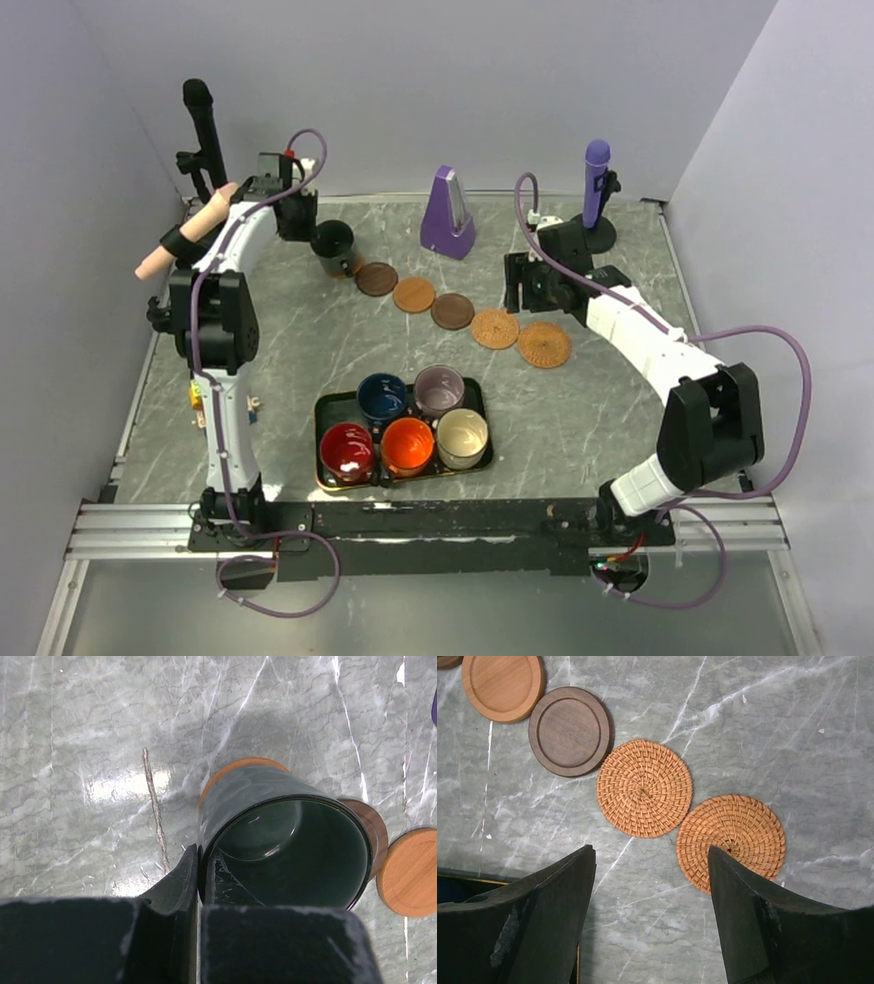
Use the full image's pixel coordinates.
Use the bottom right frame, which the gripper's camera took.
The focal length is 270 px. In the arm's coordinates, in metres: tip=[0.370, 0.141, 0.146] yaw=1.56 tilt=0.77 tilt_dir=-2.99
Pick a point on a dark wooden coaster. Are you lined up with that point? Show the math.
Dark wooden coaster: pixel (569, 731)
Where the gripper would land if lowered vertically: (675, 822)
Gap right in the picture ~ -0.107 m
Gap up in the picture ~ 0.092 m
Picture right, in the arm's axes = (cos(yaw), sin(yaw)) = (cos(1.56), sin(1.56)) = (0.011, 1.000)
Picture up, in the arm's axes = (-sin(yaw), cos(yaw)) = (-1.000, 0.011)
Move = gap right * picture right + gap up * picture up = -0.107 * (0.011, 1.000) + 0.092 * (-1.000, 0.011) = (-0.093, -0.106) m
Target = tip + move = (0.370, 0.141) + (-0.093, -0.106) = (0.277, 0.035) m
Length of the move = sqrt((-0.093)**2 + (-0.106)**2) = 0.141 m
Lined up (within 0.02 m)? 0.141 >= 0.02, so no
